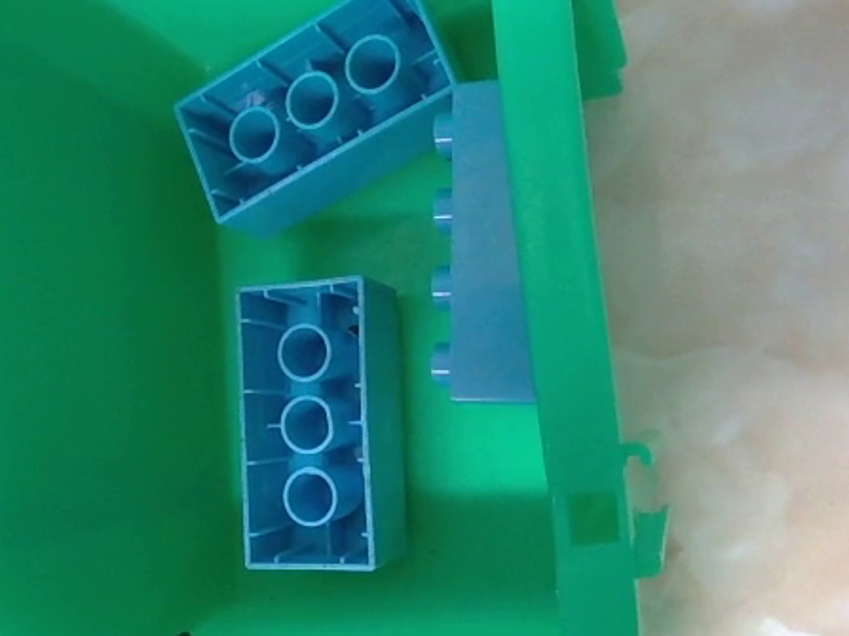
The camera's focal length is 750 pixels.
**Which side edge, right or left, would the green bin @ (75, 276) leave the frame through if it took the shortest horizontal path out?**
left

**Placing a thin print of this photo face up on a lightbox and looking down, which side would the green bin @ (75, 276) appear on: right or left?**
left

